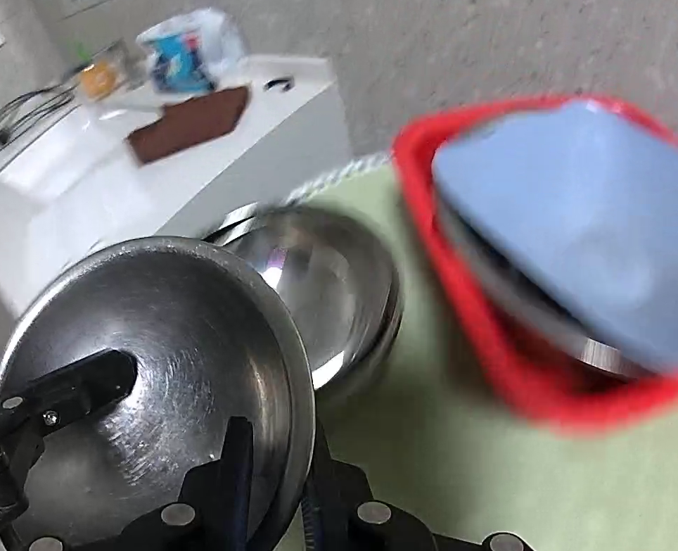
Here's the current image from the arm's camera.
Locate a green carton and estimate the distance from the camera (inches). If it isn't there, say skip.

skip

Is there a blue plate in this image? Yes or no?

yes

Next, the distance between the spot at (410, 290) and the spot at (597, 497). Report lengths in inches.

6.5 in

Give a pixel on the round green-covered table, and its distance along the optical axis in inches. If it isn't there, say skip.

(596, 524), 6.3 in

